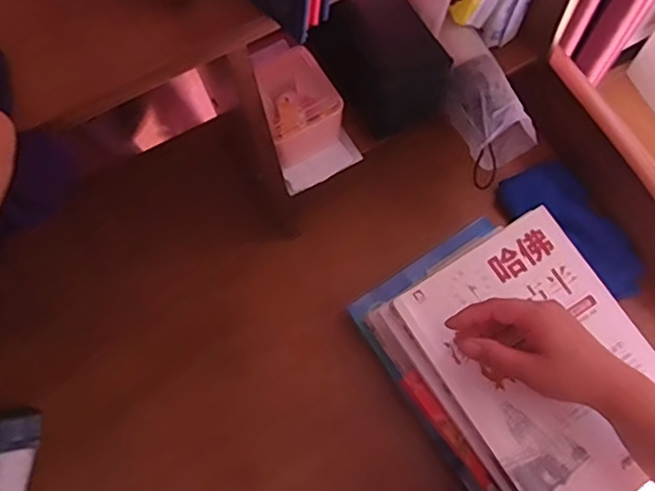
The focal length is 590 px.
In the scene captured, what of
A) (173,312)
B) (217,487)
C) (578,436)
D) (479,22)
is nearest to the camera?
(578,436)

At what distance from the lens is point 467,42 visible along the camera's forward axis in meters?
0.541

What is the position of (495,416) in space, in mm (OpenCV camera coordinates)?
(141, 141, 475)

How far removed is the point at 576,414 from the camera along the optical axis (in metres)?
0.473

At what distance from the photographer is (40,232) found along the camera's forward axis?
0.672m

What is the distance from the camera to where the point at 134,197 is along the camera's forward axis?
74.2cm

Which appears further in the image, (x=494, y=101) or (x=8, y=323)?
(x=8, y=323)

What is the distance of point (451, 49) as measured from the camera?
0.536m

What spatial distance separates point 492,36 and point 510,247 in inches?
8.71

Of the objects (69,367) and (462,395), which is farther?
(69,367)

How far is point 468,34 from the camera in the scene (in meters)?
0.542

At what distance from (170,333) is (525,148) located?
0.427 meters

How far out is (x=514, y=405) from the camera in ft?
1.569

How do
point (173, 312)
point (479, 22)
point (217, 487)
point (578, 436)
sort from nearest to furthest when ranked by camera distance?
1. point (578, 436)
2. point (479, 22)
3. point (217, 487)
4. point (173, 312)

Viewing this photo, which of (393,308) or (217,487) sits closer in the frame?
(393,308)

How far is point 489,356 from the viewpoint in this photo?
443 mm

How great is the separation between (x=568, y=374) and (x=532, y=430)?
8.5 cm

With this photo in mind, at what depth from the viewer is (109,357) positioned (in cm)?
65.9

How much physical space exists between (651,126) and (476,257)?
1292 mm

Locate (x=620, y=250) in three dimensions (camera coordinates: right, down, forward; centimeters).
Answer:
(32.1, 0.6, 61.5)

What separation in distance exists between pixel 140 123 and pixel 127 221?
125 millimetres

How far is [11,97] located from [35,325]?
0.397 metres

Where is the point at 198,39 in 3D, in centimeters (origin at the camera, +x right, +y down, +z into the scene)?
(-7.4, -12.1, 35.5)
